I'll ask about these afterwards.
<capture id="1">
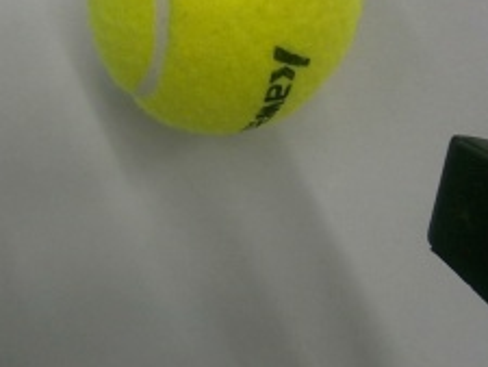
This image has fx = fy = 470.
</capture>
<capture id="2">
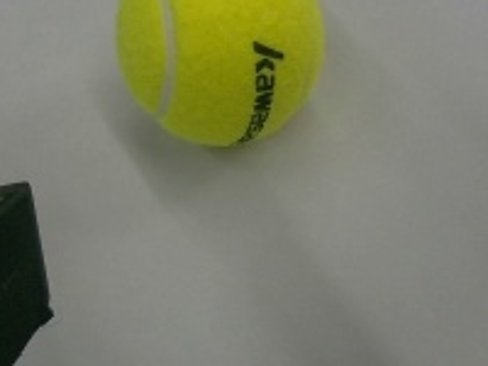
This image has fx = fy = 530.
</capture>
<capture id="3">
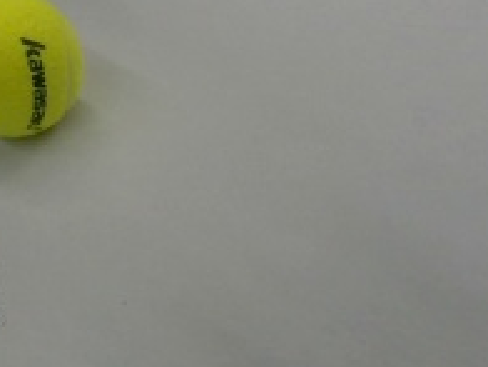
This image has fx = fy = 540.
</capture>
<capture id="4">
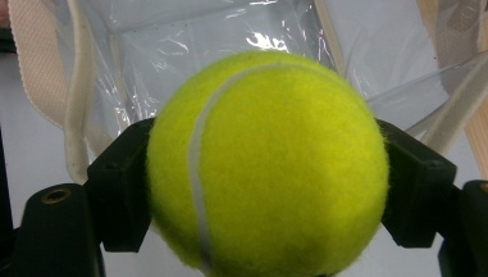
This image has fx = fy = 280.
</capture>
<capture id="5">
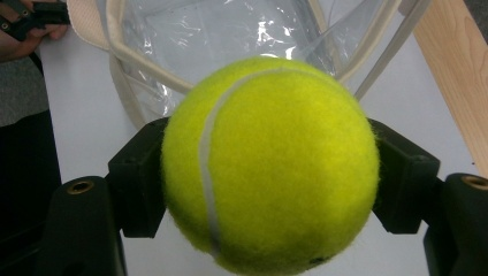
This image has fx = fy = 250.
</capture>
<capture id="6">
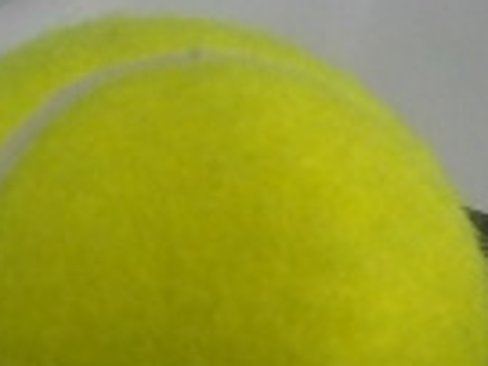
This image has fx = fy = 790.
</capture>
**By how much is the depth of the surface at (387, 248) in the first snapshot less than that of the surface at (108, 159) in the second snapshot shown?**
1.8 inches.

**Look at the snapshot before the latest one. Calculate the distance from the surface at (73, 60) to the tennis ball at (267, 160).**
15.7 inches.

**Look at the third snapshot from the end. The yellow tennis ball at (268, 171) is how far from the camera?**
2.5 inches.

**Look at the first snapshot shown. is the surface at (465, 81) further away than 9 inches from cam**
No.

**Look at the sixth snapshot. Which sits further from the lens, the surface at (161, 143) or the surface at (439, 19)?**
The surface at (439, 19).

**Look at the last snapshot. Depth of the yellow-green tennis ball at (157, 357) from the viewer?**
2.4 inches.

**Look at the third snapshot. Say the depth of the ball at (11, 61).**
8.7 inches.

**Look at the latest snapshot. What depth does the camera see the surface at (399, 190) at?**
2.9 inches.

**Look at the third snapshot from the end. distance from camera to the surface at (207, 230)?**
2.5 inches.

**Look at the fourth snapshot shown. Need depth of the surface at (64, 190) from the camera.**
2.8 inches.

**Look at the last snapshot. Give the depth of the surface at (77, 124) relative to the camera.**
2.7 inches.

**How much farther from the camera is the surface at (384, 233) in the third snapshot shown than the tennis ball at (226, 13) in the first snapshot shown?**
5.3 inches.

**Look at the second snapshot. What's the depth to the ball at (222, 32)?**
5.8 inches.

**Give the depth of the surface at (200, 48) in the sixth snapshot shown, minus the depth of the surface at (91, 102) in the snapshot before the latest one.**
-10.3 inches.

